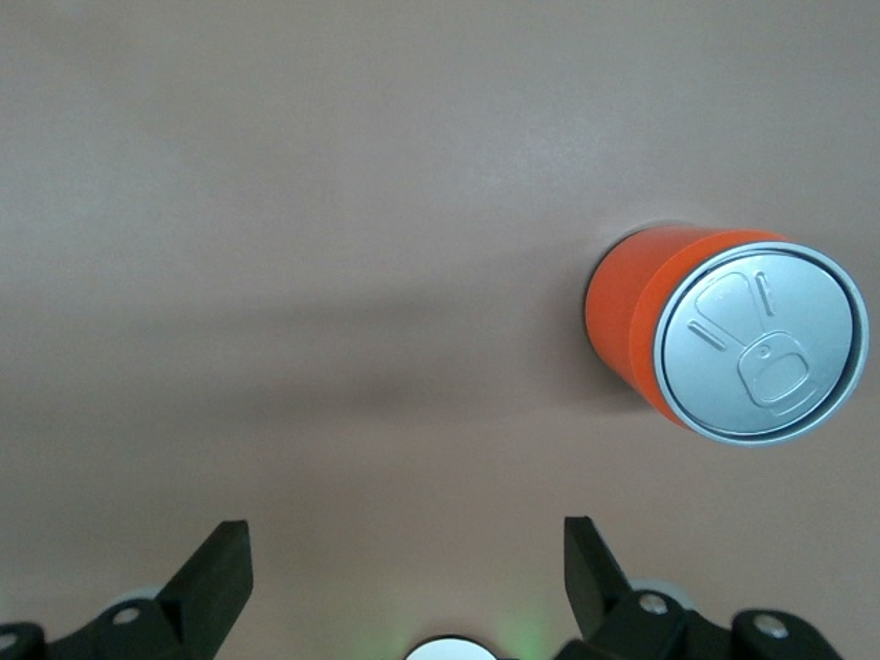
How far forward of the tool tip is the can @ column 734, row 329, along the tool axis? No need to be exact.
0.25 m.
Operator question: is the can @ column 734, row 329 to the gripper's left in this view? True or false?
False.
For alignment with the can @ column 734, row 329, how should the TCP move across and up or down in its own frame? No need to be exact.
Right: 0.24 m, up: 0.03 m.
